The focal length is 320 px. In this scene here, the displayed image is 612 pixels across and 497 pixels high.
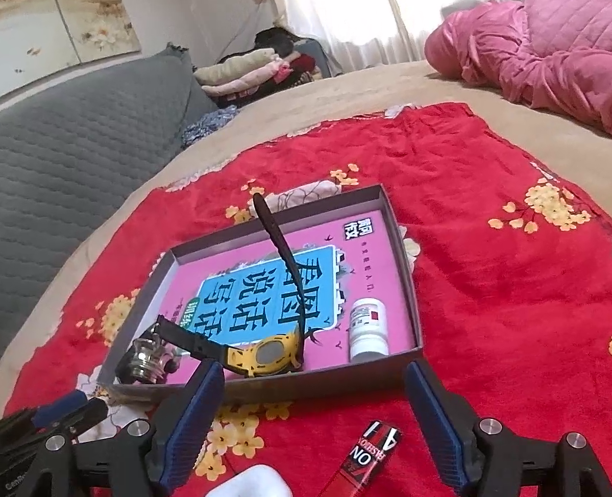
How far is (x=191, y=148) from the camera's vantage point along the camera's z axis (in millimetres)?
1223

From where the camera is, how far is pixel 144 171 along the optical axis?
113.4cm

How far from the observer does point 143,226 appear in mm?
644

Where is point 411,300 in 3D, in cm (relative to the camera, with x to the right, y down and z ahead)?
(7.5, 3.6, 21.4)

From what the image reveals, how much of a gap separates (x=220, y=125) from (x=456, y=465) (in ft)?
5.23

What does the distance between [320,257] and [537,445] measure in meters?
0.28

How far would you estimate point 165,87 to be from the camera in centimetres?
139.1

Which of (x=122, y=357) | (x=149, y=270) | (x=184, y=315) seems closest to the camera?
(x=122, y=357)

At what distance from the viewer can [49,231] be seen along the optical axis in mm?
691

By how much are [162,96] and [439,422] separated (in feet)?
5.57

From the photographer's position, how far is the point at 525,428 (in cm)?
12.8

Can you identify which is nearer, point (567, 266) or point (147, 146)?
point (567, 266)

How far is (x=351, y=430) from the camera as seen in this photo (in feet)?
0.58

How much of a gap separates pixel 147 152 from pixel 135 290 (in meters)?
0.98

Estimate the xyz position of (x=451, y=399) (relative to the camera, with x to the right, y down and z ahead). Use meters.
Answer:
(0.044, 0.044, 0.079)

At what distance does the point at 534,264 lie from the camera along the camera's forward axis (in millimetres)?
220

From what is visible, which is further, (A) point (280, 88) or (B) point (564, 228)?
(A) point (280, 88)

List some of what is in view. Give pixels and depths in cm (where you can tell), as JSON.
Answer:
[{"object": "yellow-and-black watch", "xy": [267, 354], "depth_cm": 22.3}, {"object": "shallow grey box", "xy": [323, 382], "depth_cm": 18.9}, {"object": "pink quilt", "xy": [604, 58]}, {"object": "red lighter", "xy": [354, 477], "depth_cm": 14.4}, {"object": "small white bottle", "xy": [369, 329], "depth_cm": 19.7}, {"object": "metal cup", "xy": [142, 365], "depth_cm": 24.3}]
